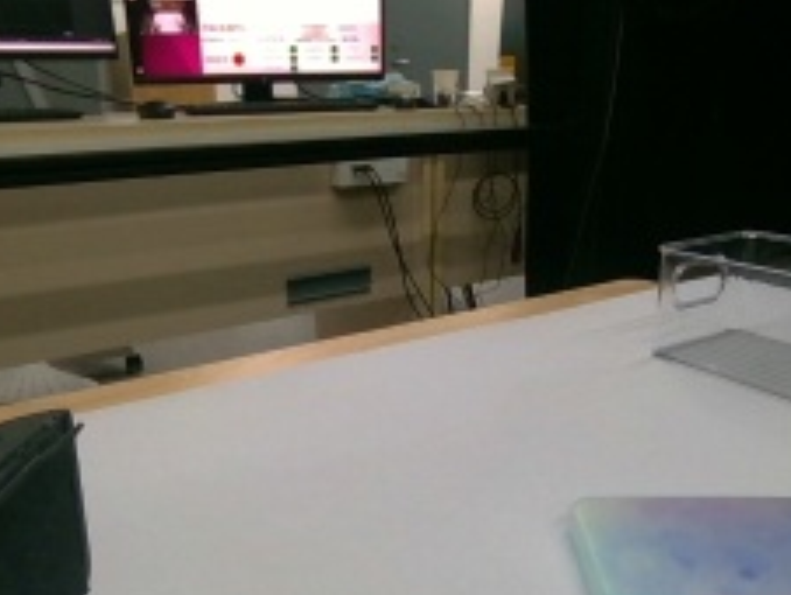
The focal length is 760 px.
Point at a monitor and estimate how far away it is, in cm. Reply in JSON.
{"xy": [250, 29], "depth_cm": 178.2}
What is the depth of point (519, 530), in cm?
31.3
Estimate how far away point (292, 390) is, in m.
0.467
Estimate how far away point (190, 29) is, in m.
1.741
